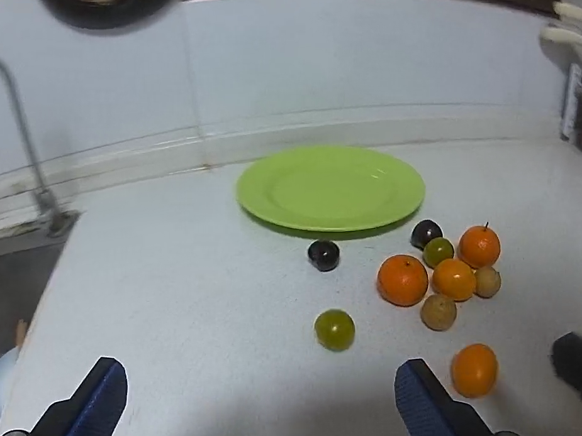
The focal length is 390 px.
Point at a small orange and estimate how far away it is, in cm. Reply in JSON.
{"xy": [402, 278], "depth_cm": 27.1}
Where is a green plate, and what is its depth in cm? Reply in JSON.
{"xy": [322, 188], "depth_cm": 44.3}
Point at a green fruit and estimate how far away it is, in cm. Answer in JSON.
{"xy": [336, 330], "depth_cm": 24.7}
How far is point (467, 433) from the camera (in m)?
0.071
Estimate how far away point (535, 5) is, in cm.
48.9
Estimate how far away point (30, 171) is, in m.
0.499
